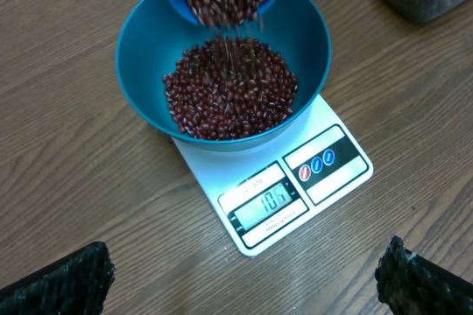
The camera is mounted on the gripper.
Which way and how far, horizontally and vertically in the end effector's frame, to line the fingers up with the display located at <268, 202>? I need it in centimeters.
Right 1.7 centimeters; down 8.1 centimeters.
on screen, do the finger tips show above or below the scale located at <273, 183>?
Below.
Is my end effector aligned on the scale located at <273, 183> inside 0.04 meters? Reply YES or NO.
NO.
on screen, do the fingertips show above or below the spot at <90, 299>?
Above.
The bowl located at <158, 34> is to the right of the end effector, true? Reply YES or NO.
NO.
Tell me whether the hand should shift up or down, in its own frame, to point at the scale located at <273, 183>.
Down.
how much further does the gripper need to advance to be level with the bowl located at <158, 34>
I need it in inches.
8.4 inches.
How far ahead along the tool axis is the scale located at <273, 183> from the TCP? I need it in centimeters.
16.0 centimeters.
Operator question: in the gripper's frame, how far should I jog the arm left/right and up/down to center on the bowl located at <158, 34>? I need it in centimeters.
Left 8.5 centimeters; up 6.0 centimeters.
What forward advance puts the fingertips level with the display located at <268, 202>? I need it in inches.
5.9 inches.
